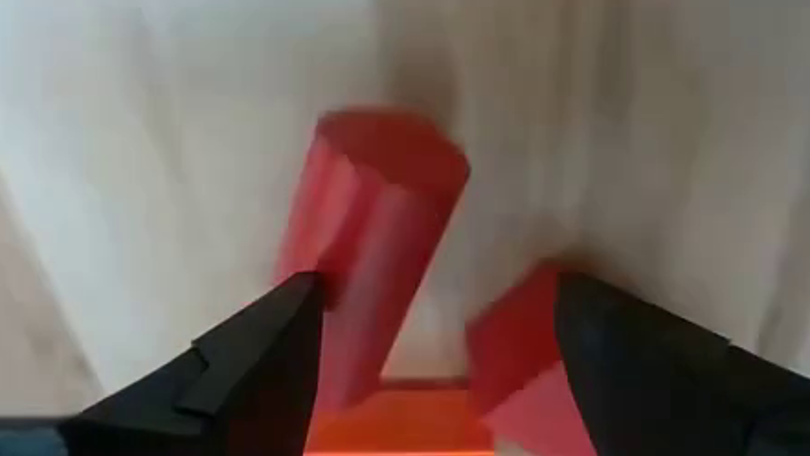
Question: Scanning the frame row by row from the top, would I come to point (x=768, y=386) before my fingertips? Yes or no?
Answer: no

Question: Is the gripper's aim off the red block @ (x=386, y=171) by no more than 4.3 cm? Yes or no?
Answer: yes

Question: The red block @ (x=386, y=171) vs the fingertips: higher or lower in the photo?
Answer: higher

